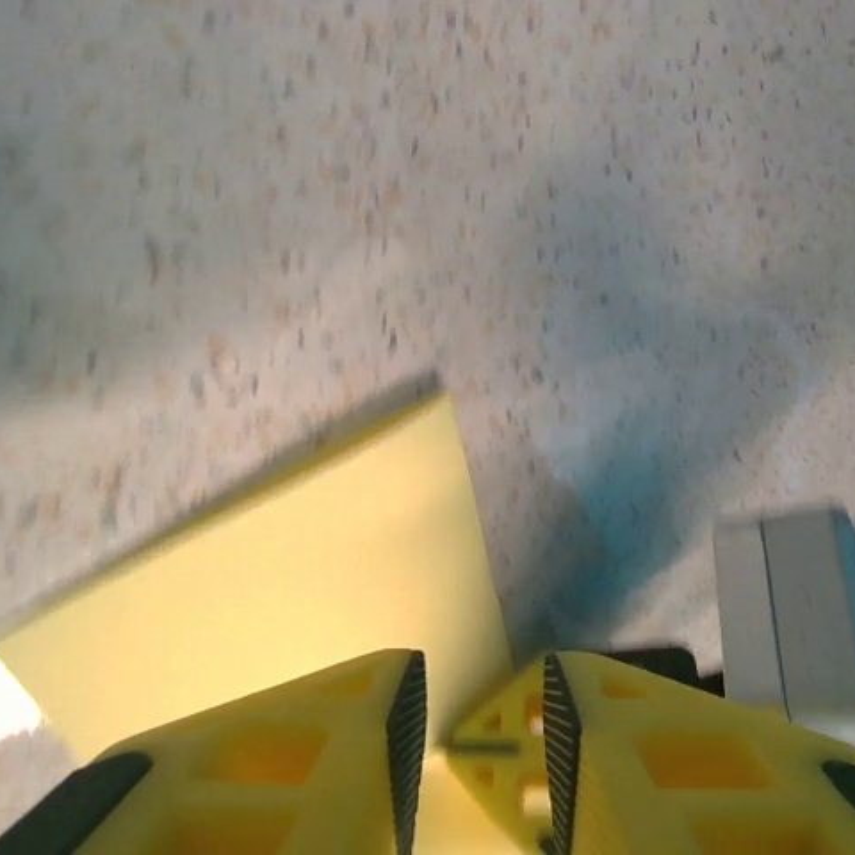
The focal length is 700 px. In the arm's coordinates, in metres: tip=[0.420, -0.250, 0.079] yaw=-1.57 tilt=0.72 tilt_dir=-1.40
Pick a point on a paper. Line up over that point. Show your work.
Paper: at (298, 570)
Going straight down, the gripper lands at: (277, 513)
Gap right in the picture ≈ 0.003 m
Gap up in the picture ≈ -0.014 m
Picture right, in the arm's axes = (cos(yaw), sin(yaw)) = (cos(-1.57), sin(-1.57)) = (0.001, -1.000)
Picture up, in the arm's axes = (-sin(yaw), cos(yaw)) = (1.000, 0.001)
Move = gap right × picture right + gap up × picture up = 0.003 × (0.001, -1.000) + (-0.014) × (1.000, 0.001) = (-0.014, -0.003) m
New position = tip + move = (0.420, -0.250) + (-0.014, -0.003) = (0.406, -0.253) m
Distance to move = √((-0.014)² + (-0.003)²) = 0.014 m
Already lined up (within 0.02 m)? 0.014 < 0.02, so yes
